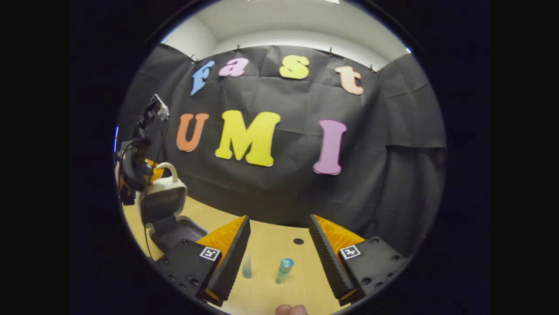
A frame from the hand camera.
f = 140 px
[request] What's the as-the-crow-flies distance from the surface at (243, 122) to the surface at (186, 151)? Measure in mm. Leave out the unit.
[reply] 495
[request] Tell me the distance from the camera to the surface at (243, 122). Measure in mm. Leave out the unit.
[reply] 787
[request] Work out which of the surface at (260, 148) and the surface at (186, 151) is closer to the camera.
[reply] surface at (260, 148)
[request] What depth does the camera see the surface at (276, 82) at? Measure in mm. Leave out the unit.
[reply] 753
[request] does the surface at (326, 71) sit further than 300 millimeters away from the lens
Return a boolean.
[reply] true
